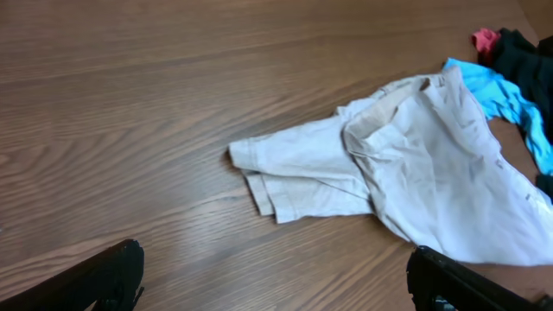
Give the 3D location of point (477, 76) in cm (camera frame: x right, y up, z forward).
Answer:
(42.5, 17.0, 58.9)

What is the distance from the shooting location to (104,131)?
1.181 ft

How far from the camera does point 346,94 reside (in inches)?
19.51

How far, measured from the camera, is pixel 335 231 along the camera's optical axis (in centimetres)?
42.6

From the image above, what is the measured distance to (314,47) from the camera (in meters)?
0.499

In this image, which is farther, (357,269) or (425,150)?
(425,150)

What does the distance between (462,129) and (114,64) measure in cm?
61.3

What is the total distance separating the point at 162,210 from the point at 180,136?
0.103m

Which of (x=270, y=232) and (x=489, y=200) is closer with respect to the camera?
(x=270, y=232)

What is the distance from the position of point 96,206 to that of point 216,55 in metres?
0.270

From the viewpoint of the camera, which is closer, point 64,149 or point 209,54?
point 64,149

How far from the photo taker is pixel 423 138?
0.523 m

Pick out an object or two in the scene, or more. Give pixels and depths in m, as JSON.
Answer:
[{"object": "bright blue cloth", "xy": [506, 98], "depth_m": 0.588}]

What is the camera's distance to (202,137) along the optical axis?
1.305 ft

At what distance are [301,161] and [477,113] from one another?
38.9 cm

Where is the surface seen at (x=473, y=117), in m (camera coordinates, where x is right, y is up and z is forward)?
(0.387, 0.078, 0.548)

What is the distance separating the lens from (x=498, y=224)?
496 mm

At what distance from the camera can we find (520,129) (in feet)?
2.014
